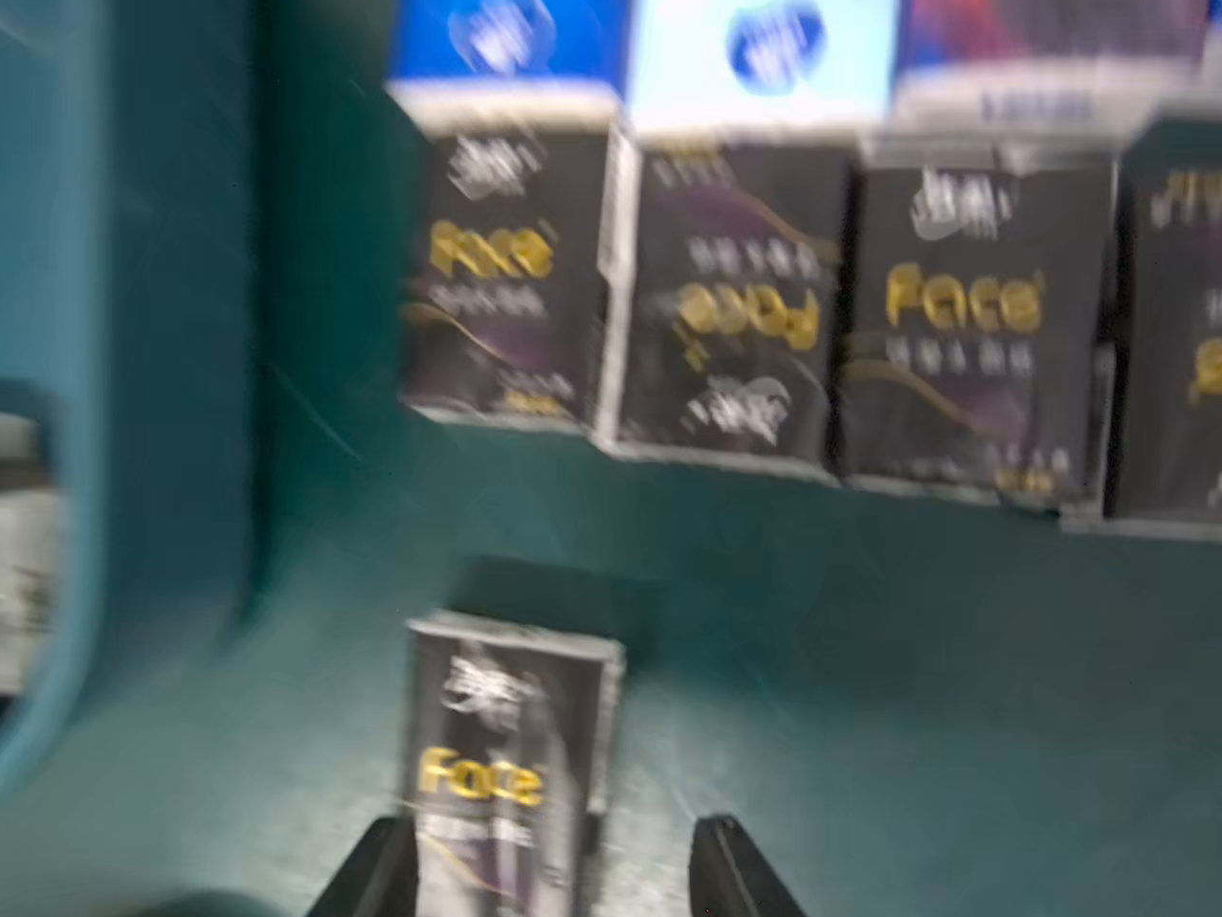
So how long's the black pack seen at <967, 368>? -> Approx. 61 millimetres
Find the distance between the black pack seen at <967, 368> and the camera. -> Approx. 125 millimetres
